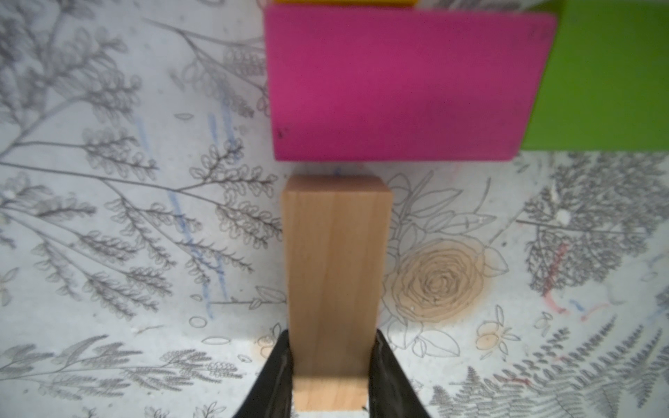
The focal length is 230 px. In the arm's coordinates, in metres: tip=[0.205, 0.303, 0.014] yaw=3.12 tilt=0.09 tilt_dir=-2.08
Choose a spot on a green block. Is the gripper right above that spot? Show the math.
Green block: pixel (602, 96)
Spot straight below the gripper: (332, 342)
Error right in the picture ~ 0.063 m
Error up in the picture ~ 0.085 m
Picture right, in the arm's axes = (cos(yaw), sin(yaw)) = (cos(3.12), sin(3.12)) = (-1.000, 0.022)
Picture up, in the arm's axes = (-sin(yaw), cos(yaw)) = (-0.022, -1.000)
Move = error right * picture right + error up * picture up = 0.063 * (-1.000, 0.022) + 0.085 * (-0.022, -1.000) = (-0.065, -0.084) m
New position = tip + move = (0.205, 0.303) + (-0.065, -0.084) = (0.140, 0.219) m
Length of the move = sqrt((-0.065)**2 + (-0.084)**2) = 0.106 m
Lined up (within 0.02 m)? 0.106 >= 0.02, so no
